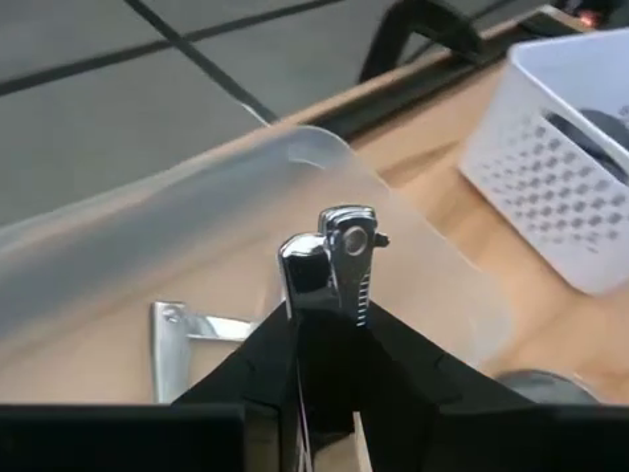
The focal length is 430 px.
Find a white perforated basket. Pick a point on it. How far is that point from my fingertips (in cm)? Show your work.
Where the fingertips would meet: pixel (328, 317), depth ≈ 11.0 cm
White perforated basket: pixel (608, 224), depth ≈ 23.1 cm
Ahead = object depth - fingertip depth = 23.1 - 11.0 = 12.1 cm
Right of the fingertips ≈ 16.4 cm
Down from the fingertips ≈ -2.9 cm
Straight-line distance = sqrt(ahead^2 + right^2 + down^2) = sqrt(12.1^2 + 16.4^2 + (-2.9)^2) = 20.6 cm
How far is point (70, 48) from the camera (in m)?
1.668
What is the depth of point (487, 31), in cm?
40.9
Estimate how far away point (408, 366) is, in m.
0.069
